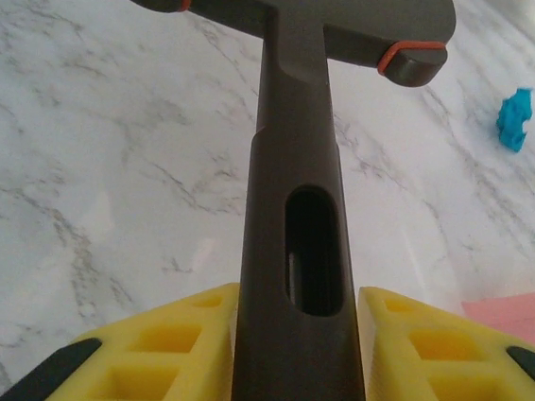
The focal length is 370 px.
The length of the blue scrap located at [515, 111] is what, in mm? 57 mm
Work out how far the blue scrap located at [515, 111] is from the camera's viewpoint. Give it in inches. 13.6 in
